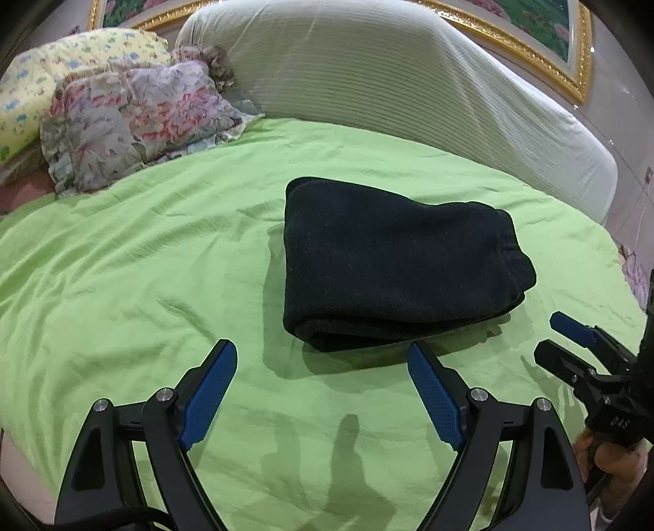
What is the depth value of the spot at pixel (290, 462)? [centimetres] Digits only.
12.1
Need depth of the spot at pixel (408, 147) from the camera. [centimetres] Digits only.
45.8
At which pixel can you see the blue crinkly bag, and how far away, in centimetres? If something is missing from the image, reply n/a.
n/a
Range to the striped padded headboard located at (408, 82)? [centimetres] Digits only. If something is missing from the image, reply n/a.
39.2
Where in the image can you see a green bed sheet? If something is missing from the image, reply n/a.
(122, 266)
